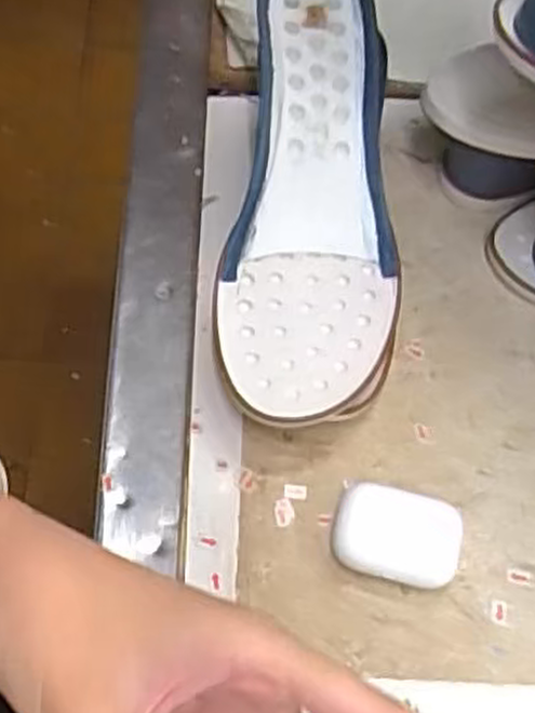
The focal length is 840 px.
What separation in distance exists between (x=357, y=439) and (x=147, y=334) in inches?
5.44

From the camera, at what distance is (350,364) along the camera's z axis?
435 mm

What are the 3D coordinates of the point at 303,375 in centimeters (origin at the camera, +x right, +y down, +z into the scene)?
(1.8, 1.0, 43.0)

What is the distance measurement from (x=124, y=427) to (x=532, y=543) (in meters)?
0.219

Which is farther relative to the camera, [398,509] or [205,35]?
[205,35]

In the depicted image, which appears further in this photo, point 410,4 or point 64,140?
point 64,140

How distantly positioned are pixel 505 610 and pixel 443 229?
0.771 feet

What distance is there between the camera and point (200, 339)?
47.6cm

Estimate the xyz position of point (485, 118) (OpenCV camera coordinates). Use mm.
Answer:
(121, -132, 483)

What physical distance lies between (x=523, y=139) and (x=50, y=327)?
1088mm

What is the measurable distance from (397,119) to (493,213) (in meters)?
0.104

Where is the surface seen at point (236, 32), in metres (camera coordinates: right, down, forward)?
(-0.022, -0.219, 0.584)

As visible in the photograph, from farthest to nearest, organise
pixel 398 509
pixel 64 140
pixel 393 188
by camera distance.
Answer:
pixel 64 140, pixel 393 188, pixel 398 509

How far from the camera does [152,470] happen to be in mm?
445

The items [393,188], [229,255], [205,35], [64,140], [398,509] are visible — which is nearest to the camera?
[398,509]

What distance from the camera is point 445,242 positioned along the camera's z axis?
52.1 cm

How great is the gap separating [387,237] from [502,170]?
111 mm

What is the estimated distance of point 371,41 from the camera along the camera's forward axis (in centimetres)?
48.2

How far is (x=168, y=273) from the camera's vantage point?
517 mm

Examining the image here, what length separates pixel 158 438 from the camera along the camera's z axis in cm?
45.2

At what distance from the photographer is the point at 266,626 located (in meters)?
0.243

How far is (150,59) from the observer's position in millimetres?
612

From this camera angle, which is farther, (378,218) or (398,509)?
(378,218)
